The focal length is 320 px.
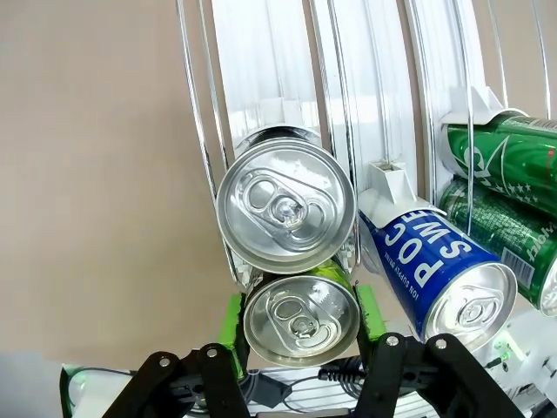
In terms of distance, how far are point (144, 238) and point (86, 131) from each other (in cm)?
10.3

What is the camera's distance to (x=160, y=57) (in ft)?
0.675

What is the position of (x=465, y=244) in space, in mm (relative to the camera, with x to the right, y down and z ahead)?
(85, 14, 126)

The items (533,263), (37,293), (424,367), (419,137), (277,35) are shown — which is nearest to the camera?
(424,367)

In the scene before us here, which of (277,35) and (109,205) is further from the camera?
(109,205)

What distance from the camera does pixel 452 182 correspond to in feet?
0.756

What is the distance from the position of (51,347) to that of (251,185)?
373 millimetres

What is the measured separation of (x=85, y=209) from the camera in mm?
242

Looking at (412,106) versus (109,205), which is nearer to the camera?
(412,106)

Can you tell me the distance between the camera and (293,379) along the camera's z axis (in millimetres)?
492

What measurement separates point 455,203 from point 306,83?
142 mm

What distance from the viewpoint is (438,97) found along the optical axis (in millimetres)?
213

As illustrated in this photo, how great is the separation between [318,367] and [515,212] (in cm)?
42.7

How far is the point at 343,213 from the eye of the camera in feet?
0.380

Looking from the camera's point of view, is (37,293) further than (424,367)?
Yes

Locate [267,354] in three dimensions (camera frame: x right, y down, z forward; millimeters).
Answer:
(-5, 62, 128)

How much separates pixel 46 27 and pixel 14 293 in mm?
294

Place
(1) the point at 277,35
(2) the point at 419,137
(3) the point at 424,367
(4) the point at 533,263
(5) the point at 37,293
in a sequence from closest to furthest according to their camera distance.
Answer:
(3) the point at 424,367 → (4) the point at 533,263 → (1) the point at 277,35 → (2) the point at 419,137 → (5) the point at 37,293

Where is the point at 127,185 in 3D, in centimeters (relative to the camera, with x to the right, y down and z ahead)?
(-12.3, -2.2, 23.6)

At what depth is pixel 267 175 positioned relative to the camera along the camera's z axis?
0.369ft

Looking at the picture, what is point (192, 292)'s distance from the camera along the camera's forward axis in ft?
0.882

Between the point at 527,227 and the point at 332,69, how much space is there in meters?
0.166

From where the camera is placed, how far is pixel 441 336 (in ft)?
0.311
